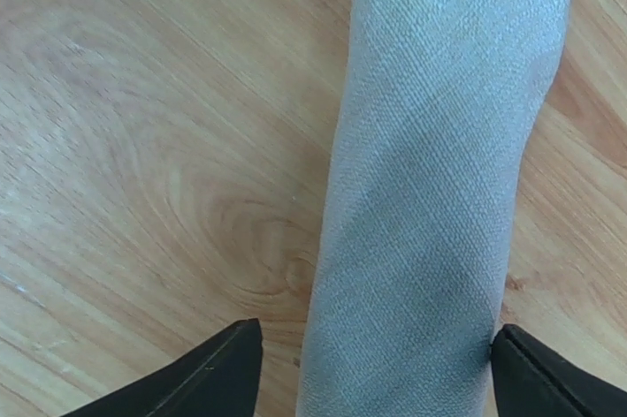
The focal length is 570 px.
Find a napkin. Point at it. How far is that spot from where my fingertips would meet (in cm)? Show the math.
Where the fingertips would meet: pixel (373, 337), depth: about 14.9 cm
Napkin: pixel (416, 247), depth: about 13.7 cm
Ahead = object depth - fingertip depth = 13.7 - 14.9 = -1.2 cm
Right of the fingertips: about 1.0 cm
Down from the fingertips: about -2.3 cm
Total distance = sqrt(ahead^2 + right^2 + down^2) = sqrt((-1.2)^2 + 1.0^2 + (-2.3)^2) = 2.8 cm
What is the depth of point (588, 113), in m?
0.187
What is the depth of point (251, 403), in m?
0.142
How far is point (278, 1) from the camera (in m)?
0.154
